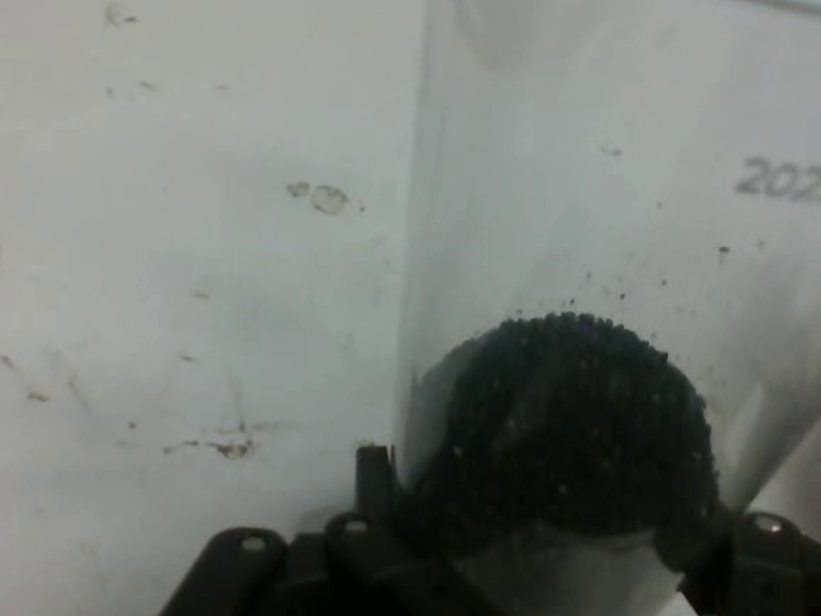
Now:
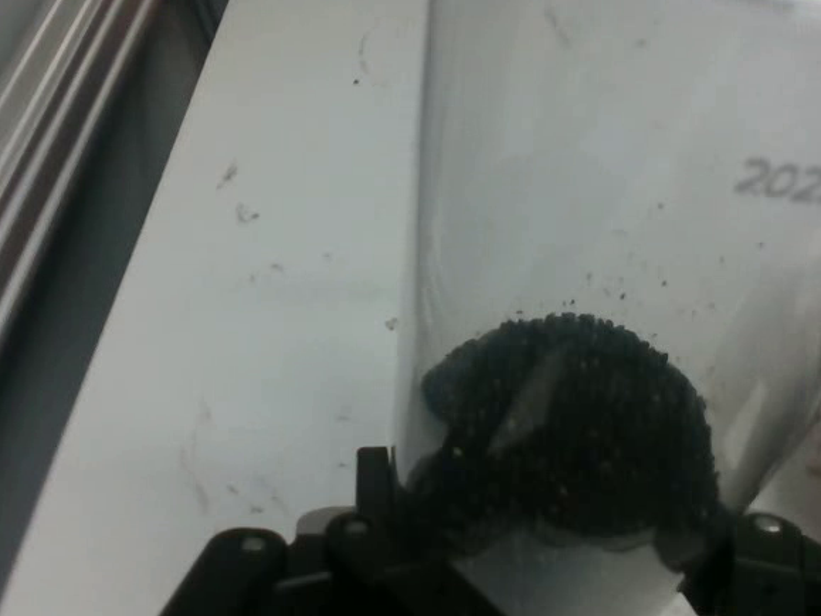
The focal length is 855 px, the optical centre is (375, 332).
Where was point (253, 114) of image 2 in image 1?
out of view
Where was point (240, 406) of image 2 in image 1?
[49, 251]
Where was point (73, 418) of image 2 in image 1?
out of view
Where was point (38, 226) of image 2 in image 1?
out of view
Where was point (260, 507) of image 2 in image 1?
[44, 396]
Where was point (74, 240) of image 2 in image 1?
out of view
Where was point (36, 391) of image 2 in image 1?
out of view
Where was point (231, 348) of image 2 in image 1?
[57, 173]
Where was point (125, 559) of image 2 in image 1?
out of view
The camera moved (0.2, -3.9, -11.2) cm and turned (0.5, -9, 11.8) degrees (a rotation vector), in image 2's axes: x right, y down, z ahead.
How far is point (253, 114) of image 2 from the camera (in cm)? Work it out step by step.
Same point in image 1: out of view, so can't triangulate
Depth ≈ 51.2 cm
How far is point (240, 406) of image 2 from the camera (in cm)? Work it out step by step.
Same point in image 1: (49, 251)
Lens distortion: small
Corrected for the turn = (49, 251) rotated by (-0.5, 9, -11.8) degrees = (186, 314)
Shift in y = 314 − 406 = -92 px
Pixels from centre = 314 − 332 = -18 px
Depth = (focal length × move down − pixels from centre × move ahead) / shift = (855 × (-3.9) − (-18) × (-11.2)) / (-92) = (-3334.5 − 201.6) / (-92) = -3536.1 / (-92) = 38.4 cm
